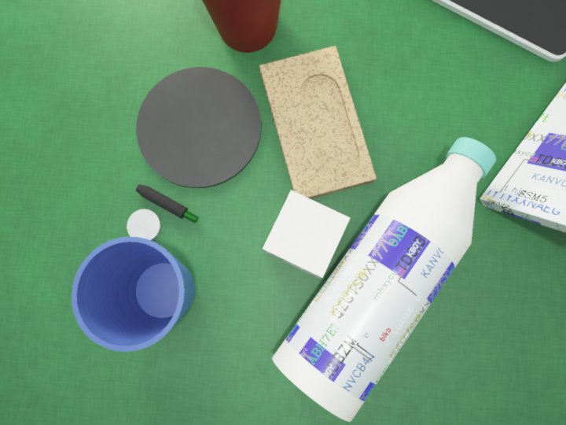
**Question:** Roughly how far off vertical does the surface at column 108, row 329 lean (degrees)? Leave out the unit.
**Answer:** 8

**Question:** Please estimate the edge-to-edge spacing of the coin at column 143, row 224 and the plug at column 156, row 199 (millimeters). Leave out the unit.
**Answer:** 6

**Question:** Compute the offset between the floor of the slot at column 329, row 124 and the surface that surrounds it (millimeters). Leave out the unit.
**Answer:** 3

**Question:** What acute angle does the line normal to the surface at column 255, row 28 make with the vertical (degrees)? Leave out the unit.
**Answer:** 83

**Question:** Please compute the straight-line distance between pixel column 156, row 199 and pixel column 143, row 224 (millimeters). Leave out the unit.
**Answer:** 23

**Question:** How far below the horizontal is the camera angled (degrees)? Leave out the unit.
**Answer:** 81

